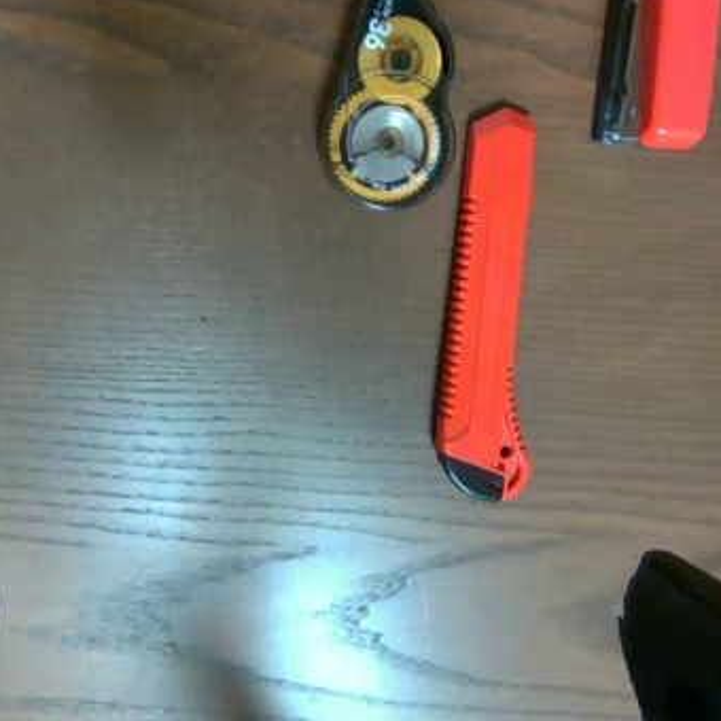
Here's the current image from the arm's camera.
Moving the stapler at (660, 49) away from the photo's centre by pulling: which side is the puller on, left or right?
right
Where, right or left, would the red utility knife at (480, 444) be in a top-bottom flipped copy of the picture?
right
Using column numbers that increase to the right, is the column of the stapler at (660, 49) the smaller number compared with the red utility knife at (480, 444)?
no
